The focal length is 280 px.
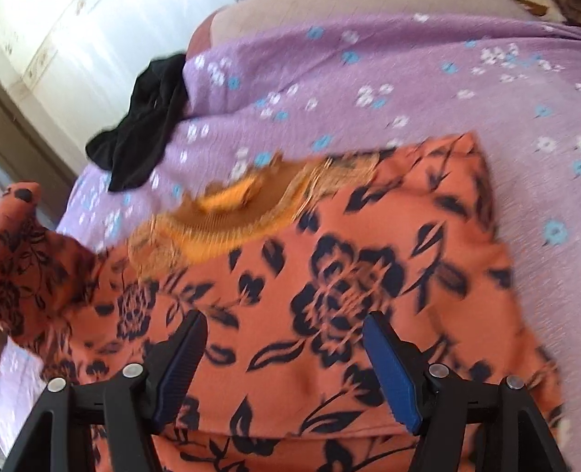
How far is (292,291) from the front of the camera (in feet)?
0.604

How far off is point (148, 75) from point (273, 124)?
44.0cm

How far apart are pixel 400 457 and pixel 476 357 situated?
0.062 m

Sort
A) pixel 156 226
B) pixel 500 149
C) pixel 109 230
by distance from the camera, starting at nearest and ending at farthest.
1. pixel 500 149
2. pixel 156 226
3. pixel 109 230

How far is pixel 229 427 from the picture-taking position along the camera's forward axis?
0.454ft

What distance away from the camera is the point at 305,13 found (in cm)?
35.5

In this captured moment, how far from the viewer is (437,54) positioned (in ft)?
1.008

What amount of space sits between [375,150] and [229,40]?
1.206ft

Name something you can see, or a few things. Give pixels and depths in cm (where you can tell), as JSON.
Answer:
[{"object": "gold embroidered neckline", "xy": [230, 213], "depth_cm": 25.6}, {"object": "purple flowered bedspread", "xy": [414, 66], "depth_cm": 31.8}, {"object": "pale wall", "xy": [69, 6]}, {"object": "black garment", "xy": [148, 121], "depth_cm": 48.2}]

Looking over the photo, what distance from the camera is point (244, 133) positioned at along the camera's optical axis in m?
0.393

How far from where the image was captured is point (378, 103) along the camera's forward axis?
305 mm

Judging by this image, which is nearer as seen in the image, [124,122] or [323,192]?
[323,192]

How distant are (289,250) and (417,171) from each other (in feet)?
0.354

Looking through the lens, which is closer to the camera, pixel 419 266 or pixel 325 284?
pixel 419 266

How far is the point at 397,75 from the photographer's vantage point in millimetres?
327

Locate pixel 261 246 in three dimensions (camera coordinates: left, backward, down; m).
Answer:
(0.023, -0.217, 0.008)

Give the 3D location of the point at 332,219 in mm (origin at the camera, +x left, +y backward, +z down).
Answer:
(-28, -184, -11)

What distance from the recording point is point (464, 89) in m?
0.262
